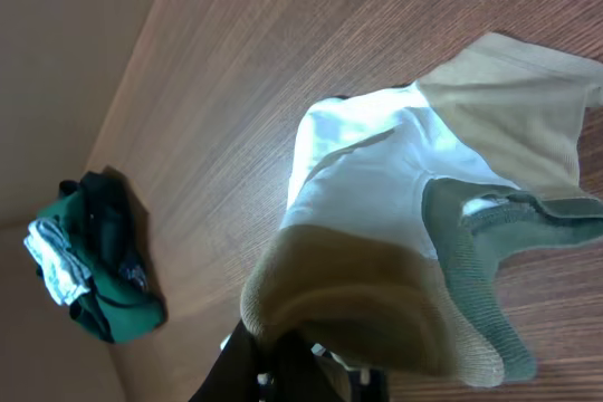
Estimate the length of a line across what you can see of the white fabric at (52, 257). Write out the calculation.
True size ≈ 14.0 cm
Edges: (31, 224), (78, 296)
Size in the image = √((78 - 31)² + (296 - 224)²) = 86 px
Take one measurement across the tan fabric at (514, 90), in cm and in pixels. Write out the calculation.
True size ≈ 7.2 cm
Edges: (493, 168), (528, 43)
Size in the image = √((528 - 493)² + (168 - 43)²) = 130 px
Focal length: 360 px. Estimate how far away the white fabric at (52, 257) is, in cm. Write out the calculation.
Distance = focal length × true size / size in the image = 360 × 14.0 / 86 = 58.6 cm
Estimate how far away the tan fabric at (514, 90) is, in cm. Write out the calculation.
Distance = focal length × true size / size in the image = 360 × 7.2 / 130 = 19.9 cm
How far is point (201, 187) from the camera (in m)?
0.467
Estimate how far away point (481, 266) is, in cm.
22.5
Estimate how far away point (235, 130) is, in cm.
39.8
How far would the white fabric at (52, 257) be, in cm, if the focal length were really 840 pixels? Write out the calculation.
Distance = focal length × true size / size in the image = 840 × 14.0 / 86 = 136.7 cm
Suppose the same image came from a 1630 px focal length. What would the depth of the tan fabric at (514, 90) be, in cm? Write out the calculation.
Distance = focal length × true size / size in the image = 1630 × 7.2 / 130 = 90.3 cm
